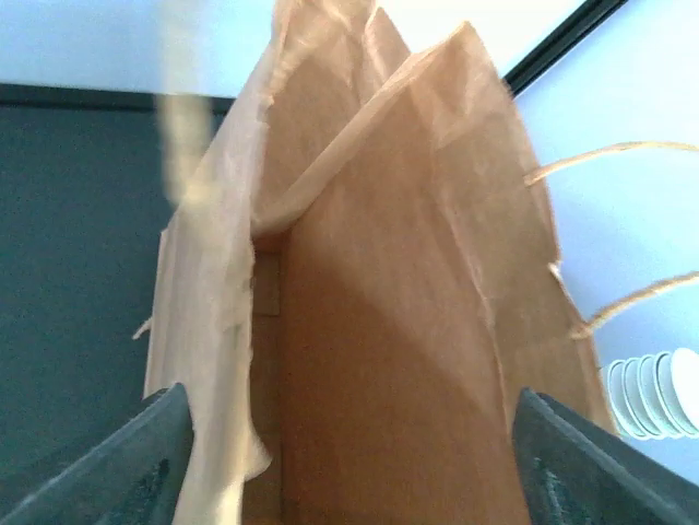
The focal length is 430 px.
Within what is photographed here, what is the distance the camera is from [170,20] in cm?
39.3

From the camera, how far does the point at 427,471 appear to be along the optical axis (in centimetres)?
22.5

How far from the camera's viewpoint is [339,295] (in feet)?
1.016

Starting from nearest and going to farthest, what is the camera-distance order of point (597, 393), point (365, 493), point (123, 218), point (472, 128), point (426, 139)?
point (597, 393), point (472, 128), point (426, 139), point (365, 493), point (123, 218)

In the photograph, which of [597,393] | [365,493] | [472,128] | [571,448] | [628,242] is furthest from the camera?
[628,242]

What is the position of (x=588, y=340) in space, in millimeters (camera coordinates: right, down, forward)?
(95, 30, 170)

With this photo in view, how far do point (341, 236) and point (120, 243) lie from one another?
21.6 centimetres

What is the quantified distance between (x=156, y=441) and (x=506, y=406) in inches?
6.38

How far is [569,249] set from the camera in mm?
677

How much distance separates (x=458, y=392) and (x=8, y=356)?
0.328 m

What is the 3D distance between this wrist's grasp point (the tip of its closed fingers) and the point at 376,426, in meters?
0.175

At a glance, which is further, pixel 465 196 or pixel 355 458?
pixel 355 458

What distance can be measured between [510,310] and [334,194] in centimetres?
16.4

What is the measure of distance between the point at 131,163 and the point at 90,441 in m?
0.415

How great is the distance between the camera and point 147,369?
1.159ft

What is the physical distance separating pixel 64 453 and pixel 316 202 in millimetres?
297

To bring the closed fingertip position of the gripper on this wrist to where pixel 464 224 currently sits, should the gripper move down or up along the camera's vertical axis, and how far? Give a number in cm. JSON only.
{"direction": "up", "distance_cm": 5.4}

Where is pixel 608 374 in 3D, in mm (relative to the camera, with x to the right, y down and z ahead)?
(294, 124, 483)

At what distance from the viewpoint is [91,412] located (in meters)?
0.330

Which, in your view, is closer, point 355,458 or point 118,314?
point 355,458

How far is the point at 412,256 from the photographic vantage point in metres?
0.251

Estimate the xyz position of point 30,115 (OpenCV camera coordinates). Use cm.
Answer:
(-29.5, -13.8, 39.0)

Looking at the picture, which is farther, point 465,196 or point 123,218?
point 123,218

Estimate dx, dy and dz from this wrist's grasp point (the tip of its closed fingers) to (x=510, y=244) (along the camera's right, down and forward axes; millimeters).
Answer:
(75, -43, 107)

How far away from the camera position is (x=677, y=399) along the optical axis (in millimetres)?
419

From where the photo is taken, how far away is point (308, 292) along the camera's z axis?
35.3cm

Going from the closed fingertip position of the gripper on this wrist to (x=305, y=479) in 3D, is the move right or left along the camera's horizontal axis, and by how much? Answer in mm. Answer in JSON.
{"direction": "left", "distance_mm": 36}
